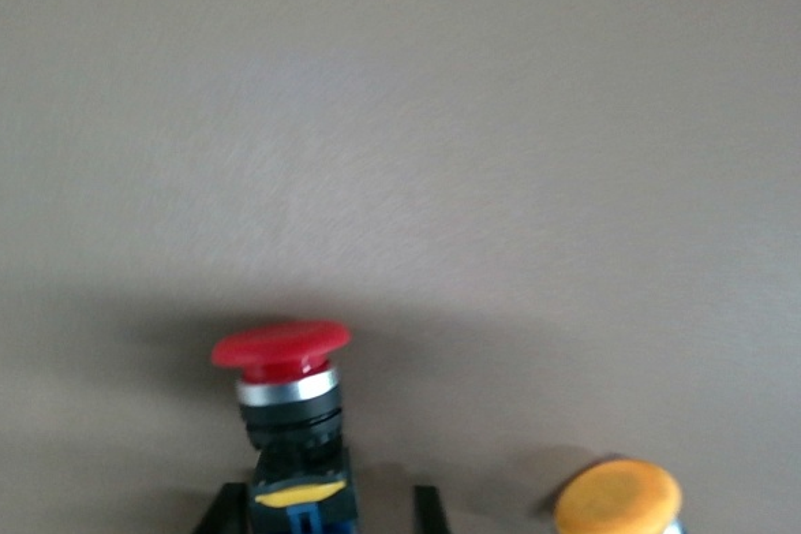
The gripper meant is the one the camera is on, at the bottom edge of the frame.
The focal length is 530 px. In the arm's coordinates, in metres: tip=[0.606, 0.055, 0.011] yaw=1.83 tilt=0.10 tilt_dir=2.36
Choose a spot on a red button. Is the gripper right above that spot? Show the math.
Red button: at (289, 351)
Going straight down, the gripper lands at: (333, 515)
Offset right in the picture ≈ -0.011 m
Offset up in the picture ≈ 0.054 m
Picture right, in the arm's axes = (cos(yaw), sin(yaw)) = (cos(1.83), sin(1.83)) = (-0.256, 0.967)
Picture up, in the arm's axes = (-sin(yaw), cos(yaw)) = (-0.967, -0.256)
Move = offset right · picture right + offset up · picture up = -0.011 · (-0.256, 0.967) + 0.054 · (-0.967, -0.256) = (-0.049, -0.024) m
Target = tip + move = (0.606, 0.055) + (-0.049, -0.024) = (0.557, 0.031) m
Length of the move = √((-0.049)² + (-0.024)²) = 0.055 m
Lined up (within 0.02 m)? 0.055 ≥ 0.02, so no
